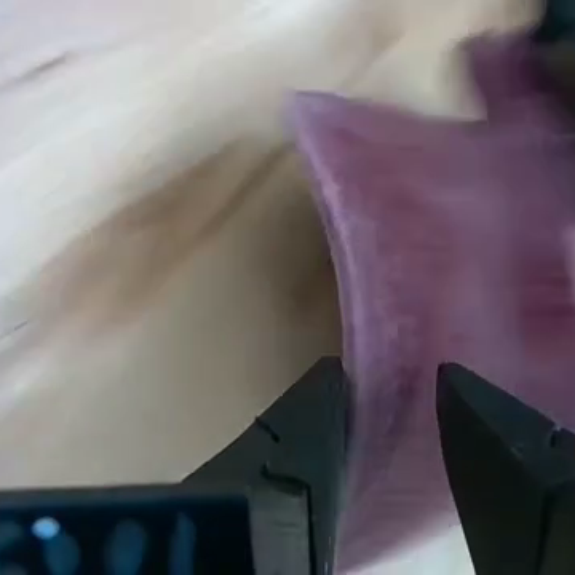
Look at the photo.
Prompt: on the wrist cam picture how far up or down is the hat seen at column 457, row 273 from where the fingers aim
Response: Up by 1.0 centimetres.

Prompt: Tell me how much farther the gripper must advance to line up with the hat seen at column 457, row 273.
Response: 4.4 centimetres.

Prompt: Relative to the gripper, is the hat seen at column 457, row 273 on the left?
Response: Nope.

